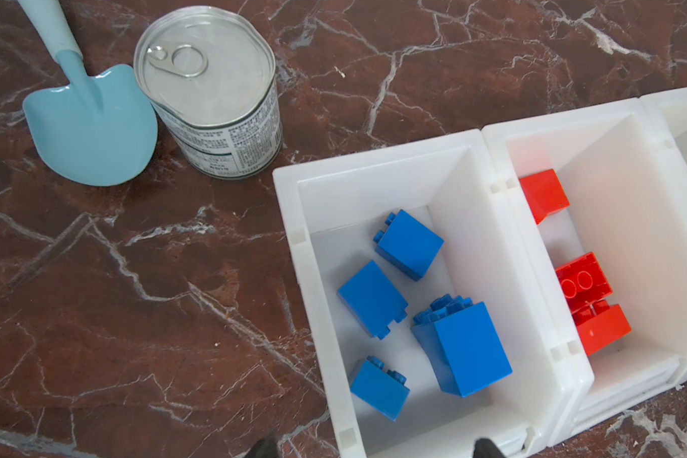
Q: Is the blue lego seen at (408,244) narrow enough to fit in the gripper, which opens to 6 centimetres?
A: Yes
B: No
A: A
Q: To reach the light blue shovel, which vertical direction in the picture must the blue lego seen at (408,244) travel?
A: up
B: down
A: A
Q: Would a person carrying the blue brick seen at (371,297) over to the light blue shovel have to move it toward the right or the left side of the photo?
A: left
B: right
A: A
